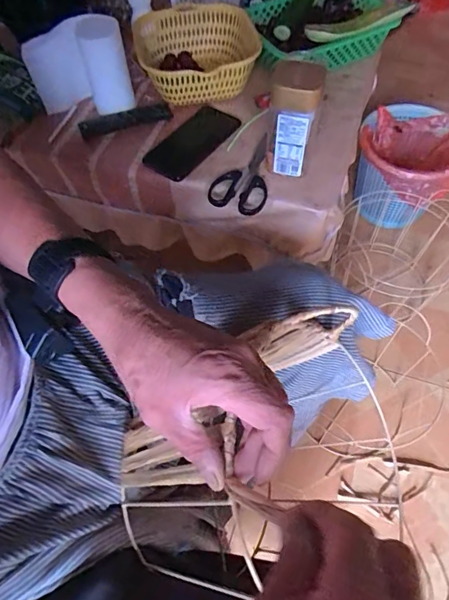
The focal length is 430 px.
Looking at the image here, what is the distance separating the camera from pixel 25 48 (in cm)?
67.9

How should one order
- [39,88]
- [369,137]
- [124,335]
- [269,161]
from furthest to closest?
1. [369,137]
2. [39,88]
3. [269,161]
4. [124,335]

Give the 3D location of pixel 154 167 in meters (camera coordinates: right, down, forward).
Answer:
(-0.105, -0.198, 0.647)

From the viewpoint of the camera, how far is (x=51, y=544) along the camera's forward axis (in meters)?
0.355

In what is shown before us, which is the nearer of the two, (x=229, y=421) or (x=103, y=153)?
(x=229, y=421)

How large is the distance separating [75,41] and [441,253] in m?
0.900

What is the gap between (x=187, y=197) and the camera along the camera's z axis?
2.133ft

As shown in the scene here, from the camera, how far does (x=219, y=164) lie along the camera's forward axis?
647 millimetres

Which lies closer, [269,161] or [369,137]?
[269,161]

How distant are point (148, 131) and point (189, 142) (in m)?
0.067

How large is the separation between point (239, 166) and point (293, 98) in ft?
0.458

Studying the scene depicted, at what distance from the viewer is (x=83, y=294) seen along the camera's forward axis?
0.315 m

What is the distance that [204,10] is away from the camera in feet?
2.470

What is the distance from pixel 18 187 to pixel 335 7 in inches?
28.51

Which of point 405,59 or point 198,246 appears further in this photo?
point 405,59

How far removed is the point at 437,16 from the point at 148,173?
154.4 cm

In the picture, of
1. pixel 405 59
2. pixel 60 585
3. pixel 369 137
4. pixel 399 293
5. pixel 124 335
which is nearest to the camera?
pixel 124 335

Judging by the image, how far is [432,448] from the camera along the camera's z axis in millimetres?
837

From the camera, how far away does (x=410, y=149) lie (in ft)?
3.529

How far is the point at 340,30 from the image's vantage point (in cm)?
71.7

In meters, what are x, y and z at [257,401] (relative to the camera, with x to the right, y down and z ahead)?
(0.019, 0.059, 0.254)

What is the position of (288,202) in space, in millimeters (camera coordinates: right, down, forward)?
(90, -137, 609)

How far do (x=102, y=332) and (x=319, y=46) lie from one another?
65.4 cm
